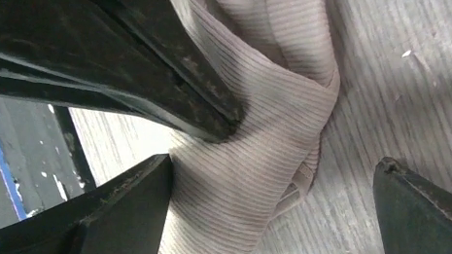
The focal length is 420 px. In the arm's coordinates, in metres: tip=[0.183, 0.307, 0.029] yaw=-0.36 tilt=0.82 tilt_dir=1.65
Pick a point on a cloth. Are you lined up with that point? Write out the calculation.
Cloth: at (260, 36)
Where the gripper would land if it went straight down: (269, 165)
Error right in the image ≈ -0.003 m
Error up in the image ≈ 0.046 m
Image right, in the arm's axes = (cos(yaw), sin(yaw)) = (cos(-0.36), sin(-0.36)) = (0.936, -0.352)
Image up, in the arm's axes = (-sin(yaw), cos(yaw)) = (0.352, 0.936)
Move = error right × image right + error up × image up = -0.003 × (0.936, -0.352) + 0.046 × (0.352, 0.936) = (0.013, 0.044) m
Target = tip + move = (0.183, 0.307) + (0.013, 0.044) = (0.196, 0.351) m
Distance to move = √(0.013² + 0.044²) = 0.046 m
Lined up (within 0.02 m)? 0.046 ≥ 0.02, so no
